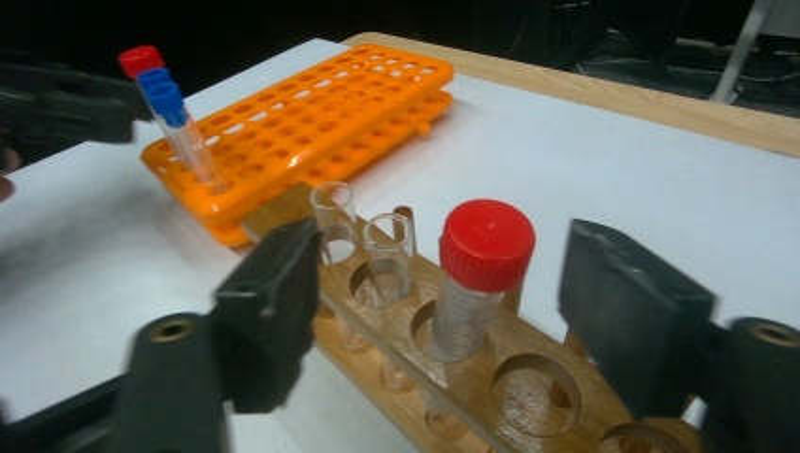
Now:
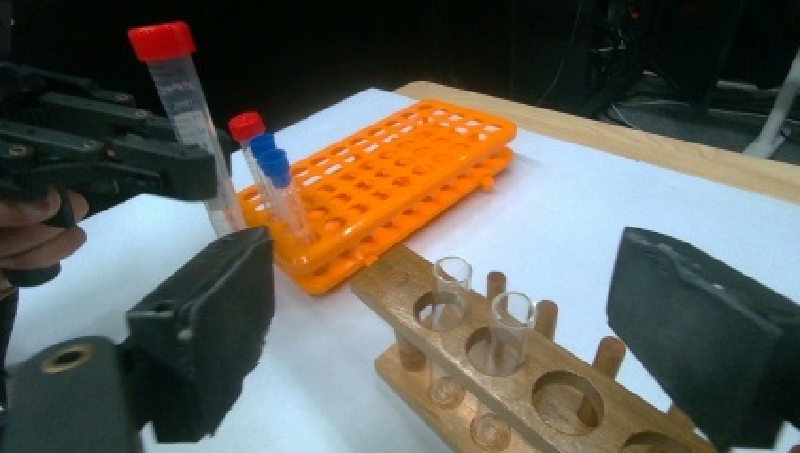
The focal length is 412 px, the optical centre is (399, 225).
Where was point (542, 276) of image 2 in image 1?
hidden
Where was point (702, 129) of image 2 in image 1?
[662, 87]
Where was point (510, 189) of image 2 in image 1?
[448, 135]
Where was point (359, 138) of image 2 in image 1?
[289, 84]
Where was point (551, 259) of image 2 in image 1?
hidden
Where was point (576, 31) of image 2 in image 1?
out of view
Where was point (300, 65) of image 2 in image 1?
[250, 21]
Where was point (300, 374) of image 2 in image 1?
hidden
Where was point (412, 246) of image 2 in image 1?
[342, 195]
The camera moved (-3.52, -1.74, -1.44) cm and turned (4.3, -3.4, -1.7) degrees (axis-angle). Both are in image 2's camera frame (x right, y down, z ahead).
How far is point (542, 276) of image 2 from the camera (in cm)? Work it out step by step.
Same point in image 1: hidden, so can't triangulate
Depth by eye: about 29.3 cm
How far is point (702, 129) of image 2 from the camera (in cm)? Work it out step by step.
Same point in image 1: (662, 87)
Lens distortion: small
With the camera's turn undone = (662, 87) rotated by (-4.3, 3.4, 1.7) degrees = (695, 124)
Disparity in x = 695 - 702 = -7 px, too small to triangulate
Depth by eye: about 156.6 cm
